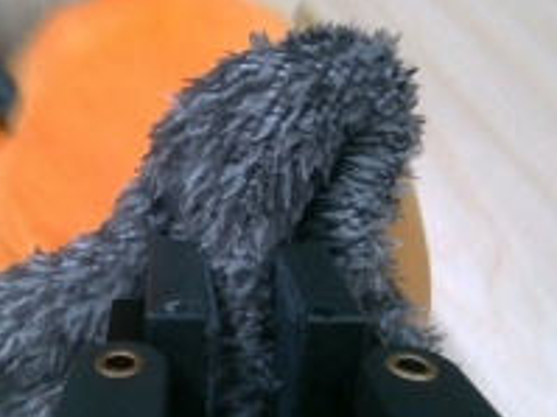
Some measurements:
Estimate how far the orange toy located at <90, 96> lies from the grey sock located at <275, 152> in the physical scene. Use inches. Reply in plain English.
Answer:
I get 2.3 inches.
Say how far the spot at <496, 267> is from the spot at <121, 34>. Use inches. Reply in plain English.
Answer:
6.4 inches or so.
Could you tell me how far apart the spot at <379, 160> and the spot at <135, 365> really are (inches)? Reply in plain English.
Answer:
That's roughly 2.1 inches.
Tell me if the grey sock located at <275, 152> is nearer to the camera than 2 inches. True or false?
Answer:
false
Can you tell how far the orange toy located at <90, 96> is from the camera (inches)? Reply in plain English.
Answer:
Roughly 5.1 inches from the viewpoint.
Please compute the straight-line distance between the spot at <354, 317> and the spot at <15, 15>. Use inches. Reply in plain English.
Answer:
approx 11.5 inches
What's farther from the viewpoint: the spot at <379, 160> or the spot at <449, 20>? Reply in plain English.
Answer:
Probably the spot at <449, 20>.
